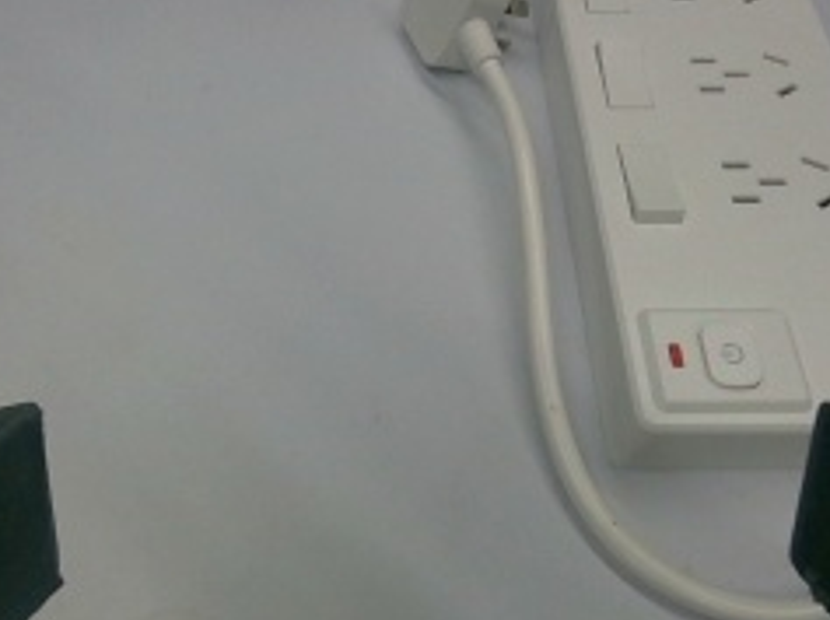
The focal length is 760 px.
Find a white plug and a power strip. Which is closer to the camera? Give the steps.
White plug: at (460, 1), depth: about 25.0 cm
Power strip: at (761, 299), depth: about 19.8 cm
Comparison: 19.8 < 25.0
Answer: power strip
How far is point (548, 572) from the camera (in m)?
0.19
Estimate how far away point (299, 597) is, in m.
0.19
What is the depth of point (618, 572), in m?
0.19
